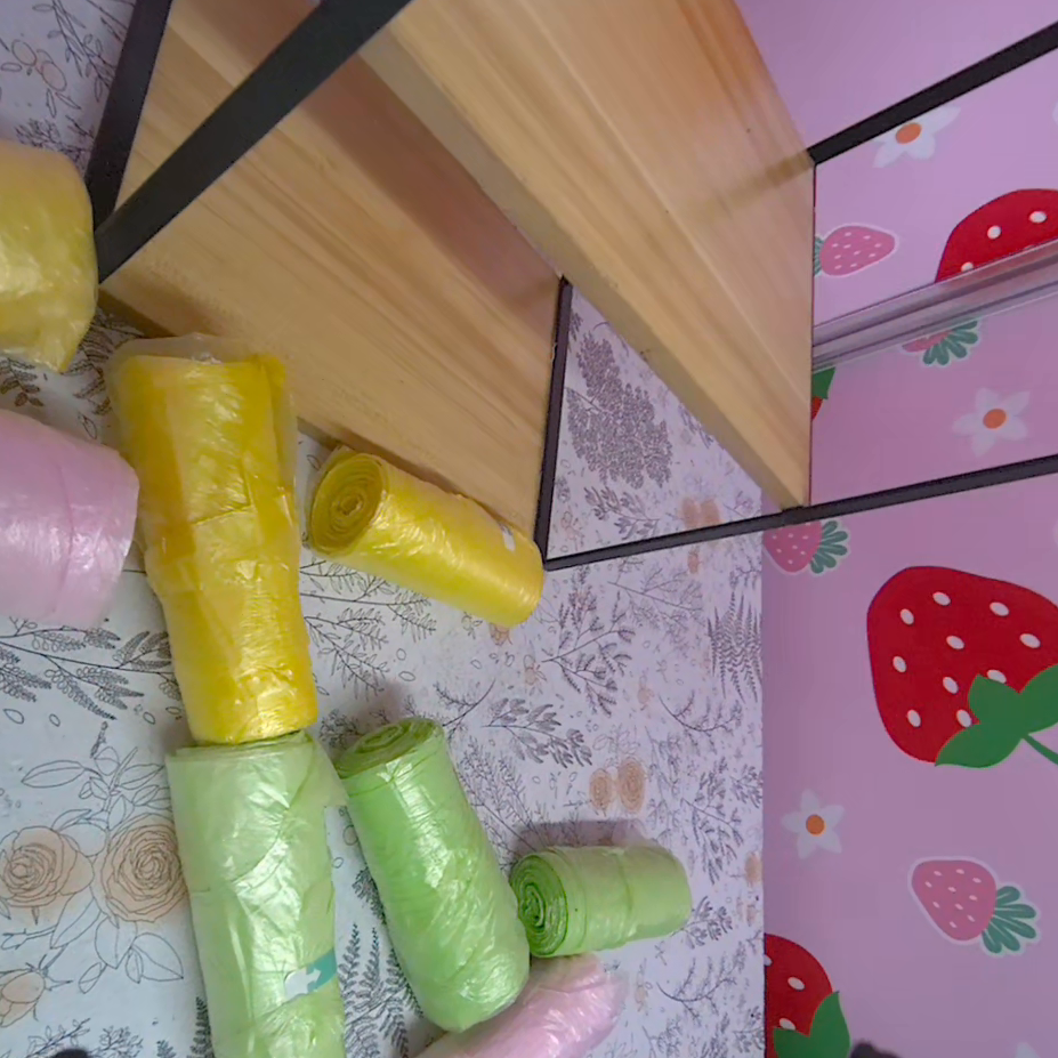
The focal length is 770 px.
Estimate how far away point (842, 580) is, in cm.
76.0
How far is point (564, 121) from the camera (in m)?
0.232
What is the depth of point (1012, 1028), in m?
0.612
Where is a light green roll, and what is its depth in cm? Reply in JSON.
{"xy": [426, 848], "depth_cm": 34.2}
